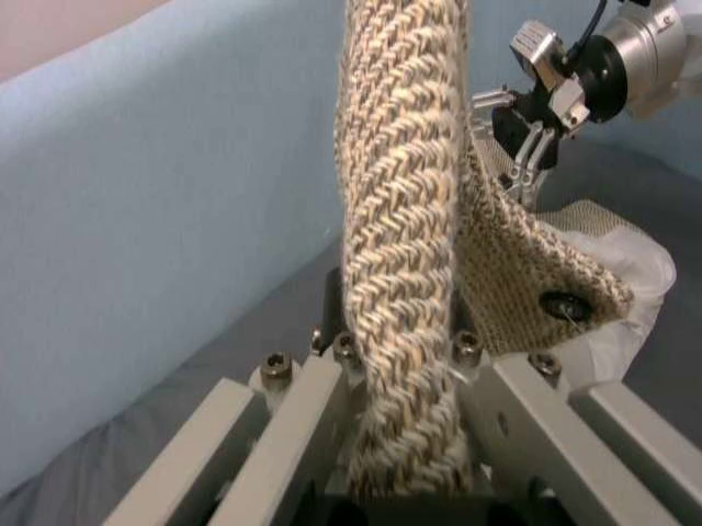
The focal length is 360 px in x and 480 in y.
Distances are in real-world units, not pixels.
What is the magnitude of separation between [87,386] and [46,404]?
5.2 cm

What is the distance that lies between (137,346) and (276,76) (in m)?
0.41

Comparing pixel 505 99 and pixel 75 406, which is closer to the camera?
pixel 505 99

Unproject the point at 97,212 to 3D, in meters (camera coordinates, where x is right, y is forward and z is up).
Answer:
(-0.351, 0.494, 0.055)

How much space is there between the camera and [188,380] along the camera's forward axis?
602 mm

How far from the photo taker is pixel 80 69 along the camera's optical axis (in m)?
0.46

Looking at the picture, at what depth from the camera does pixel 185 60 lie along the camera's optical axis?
496mm

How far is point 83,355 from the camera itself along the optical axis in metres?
0.55

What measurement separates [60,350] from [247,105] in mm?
393

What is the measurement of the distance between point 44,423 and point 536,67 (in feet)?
2.48

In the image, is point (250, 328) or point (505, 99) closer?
point (505, 99)

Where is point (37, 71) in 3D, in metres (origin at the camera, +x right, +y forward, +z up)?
(-0.391, 0.445, 0.182)

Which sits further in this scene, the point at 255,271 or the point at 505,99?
the point at 255,271

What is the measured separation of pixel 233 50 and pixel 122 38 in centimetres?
14.3

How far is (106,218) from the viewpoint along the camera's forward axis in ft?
1.65

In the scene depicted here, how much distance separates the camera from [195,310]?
631mm

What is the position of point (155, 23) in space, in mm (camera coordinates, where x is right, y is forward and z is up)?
(-267, 488, 250)

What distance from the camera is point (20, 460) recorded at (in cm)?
54.5

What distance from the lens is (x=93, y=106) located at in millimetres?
460

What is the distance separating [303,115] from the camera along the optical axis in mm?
621

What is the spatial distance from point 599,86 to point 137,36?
1.840 feet
